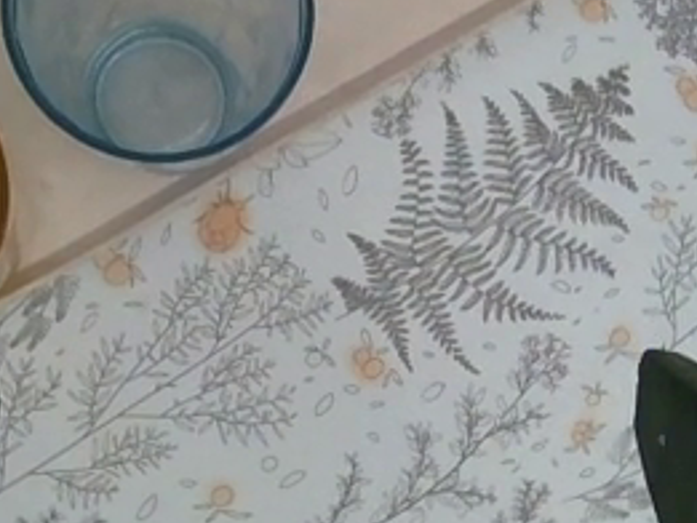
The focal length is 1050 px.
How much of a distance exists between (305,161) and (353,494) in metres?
0.136

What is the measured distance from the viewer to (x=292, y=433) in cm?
42.1

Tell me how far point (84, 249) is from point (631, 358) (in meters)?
0.231

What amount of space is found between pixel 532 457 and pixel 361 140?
149 millimetres

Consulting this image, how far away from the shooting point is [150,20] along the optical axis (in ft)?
1.320

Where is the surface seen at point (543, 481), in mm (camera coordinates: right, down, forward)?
(80, 91, 439)

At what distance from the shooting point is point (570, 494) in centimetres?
44.1

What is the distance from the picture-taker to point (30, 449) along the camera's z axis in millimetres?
403

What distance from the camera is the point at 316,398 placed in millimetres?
424

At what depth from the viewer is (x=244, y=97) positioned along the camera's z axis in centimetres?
39.0

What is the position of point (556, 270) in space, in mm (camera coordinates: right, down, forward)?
(87, 4, 443)

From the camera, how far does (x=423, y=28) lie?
43.4 centimetres

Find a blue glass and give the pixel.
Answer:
(158,9)

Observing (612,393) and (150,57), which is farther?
(612,393)

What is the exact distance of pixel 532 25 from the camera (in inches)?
17.51

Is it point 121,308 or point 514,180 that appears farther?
point 514,180

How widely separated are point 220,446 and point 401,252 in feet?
0.353
